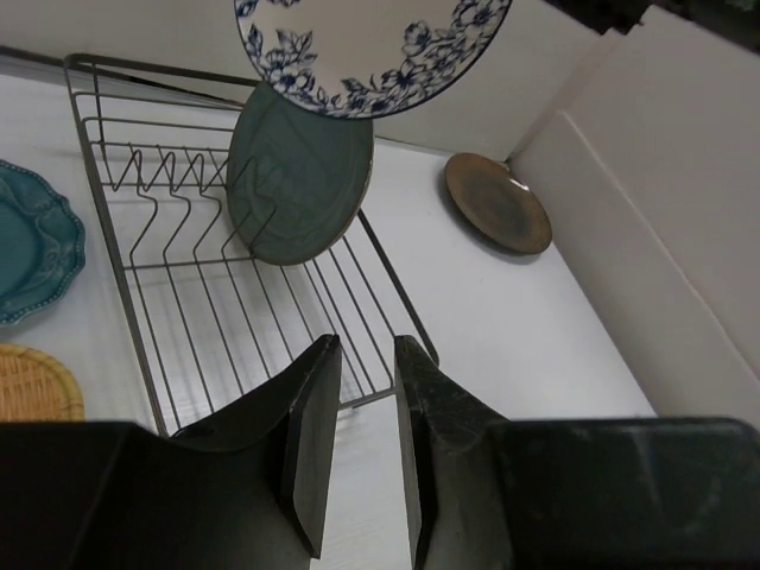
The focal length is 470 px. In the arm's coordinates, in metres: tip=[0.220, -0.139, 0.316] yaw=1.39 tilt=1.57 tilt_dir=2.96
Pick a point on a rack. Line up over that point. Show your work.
Rack: pixel (220, 320)
Spot straight below the gripper: (198, 533)
Error right in the picture ≈ -0.025 m (measured parallel to the ground, though from here the point appears right of the landing spot)
Error up in the picture ≈ 0.197 m
Picture right, in the arm's axes = (cos(yaw), sin(yaw)) = (cos(1.39), sin(1.39)) = (0.180, 0.984)
Picture up, in the arm's axes = (-sin(yaw), cos(yaw)) = (-0.984, 0.180)
Move = error right * picture right + error up * picture up = -0.025 * (0.180, 0.984) + 0.197 * (-0.984, 0.180) = (-0.198, 0.011) m
New position = tip + move = (0.220, -0.139) + (-0.198, 0.011) = (0.022, -0.128) m
Distance to move = sqrt((-0.198)^2 + 0.011^2) = 0.198 m
Lined up before moving (within 0.02 m)? 0.198 >= 0.02, so no
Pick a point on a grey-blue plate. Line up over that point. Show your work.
Grey-blue plate: pixel (299, 166)
Spot straight below the gripper: (198, 533)
Error right in the picture ≈ 0.002 m
Error up in the picture ≈ 0.312 m
Picture right, in the arm's axes = (cos(yaw), sin(yaw)) = (cos(1.39), sin(1.39)) = (0.180, 0.984)
Picture up, in the arm's axes = (-sin(yaw), cos(yaw)) = (-0.984, 0.180)
Move = error right * picture right + error up * picture up = 0.002 * (0.180, 0.984) + 0.312 * (-0.984, 0.180) = (-0.307, 0.058) m
New position = tip + move = (0.220, -0.139) + (-0.307, 0.058) = (-0.087, -0.081) m
Distance to move = sqrt((-0.307)^2 + 0.058^2) = 0.312 m
Lined up before moving (within 0.02 m)? 0.312 >= 0.02, so no
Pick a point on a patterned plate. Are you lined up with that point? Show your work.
Patterned plate: pixel (344, 58)
Spot straight below the gripper: (198, 533)
Error right in the picture ≈ -0.006 m (measured parallel to the ground, though from here the point appears right of the landing spot)
Error up in the picture ≈ 0.265 m
Picture right, in the arm's axes = (cos(yaw), sin(yaw)) = (cos(1.39), sin(1.39)) = (0.180, 0.984)
Picture up, in the arm's axes = (-sin(yaw), cos(yaw)) = (-0.984, 0.180)
Move = error right * picture right + error up * picture up = -0.006 * (0.180, 0.984) + 0.265 * (-0.984, 0.180) = (-0.262, 0.042) m
New position = tip + move = (0.220, -0.139) + (-0.262, 0.042) = (-0.042, -0.097) m
Distance to move = sqrt((-0.262)^2 + 0.042^2) = 0.265 m
Lined up (within 0.02 m)? 0.265 >= 0.02, so no
